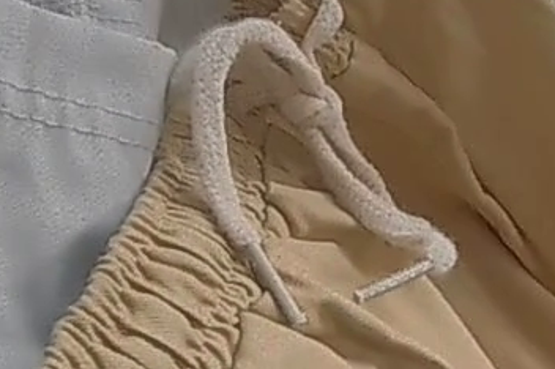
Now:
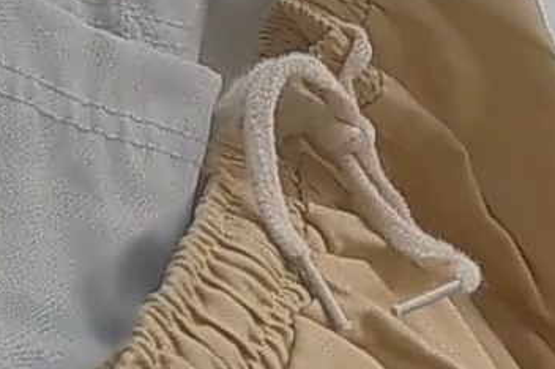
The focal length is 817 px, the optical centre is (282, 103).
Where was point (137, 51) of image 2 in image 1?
[81, 28]
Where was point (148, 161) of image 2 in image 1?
[94, 148]
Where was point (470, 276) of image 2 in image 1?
[444, 255]
